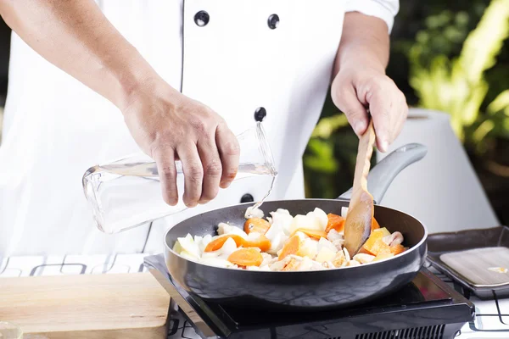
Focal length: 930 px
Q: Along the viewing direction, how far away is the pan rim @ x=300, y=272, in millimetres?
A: Estimated at 911 millimetres.
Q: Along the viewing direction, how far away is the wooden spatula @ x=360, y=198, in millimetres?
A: Estimated at 1062 millimetres.
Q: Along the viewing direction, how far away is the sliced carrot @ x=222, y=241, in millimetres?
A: Estimated at 1049 millimetres.
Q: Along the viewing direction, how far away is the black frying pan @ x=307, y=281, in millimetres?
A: Estimated at 914 millimetres.
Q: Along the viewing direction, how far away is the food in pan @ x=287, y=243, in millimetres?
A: Estimated at 1030 millimetres.
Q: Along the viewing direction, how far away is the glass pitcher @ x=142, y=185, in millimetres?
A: Estimated at 1006 millimetres.
